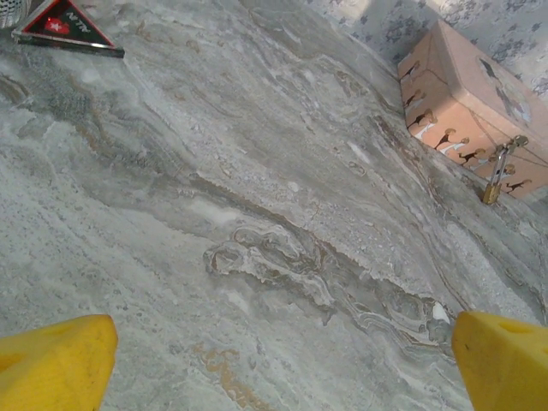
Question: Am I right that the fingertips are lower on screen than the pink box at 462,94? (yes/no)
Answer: Yes

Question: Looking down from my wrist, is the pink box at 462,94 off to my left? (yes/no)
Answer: No

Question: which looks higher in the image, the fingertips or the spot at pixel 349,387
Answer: The fingertips

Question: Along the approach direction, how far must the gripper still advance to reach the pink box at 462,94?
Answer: 13.5in

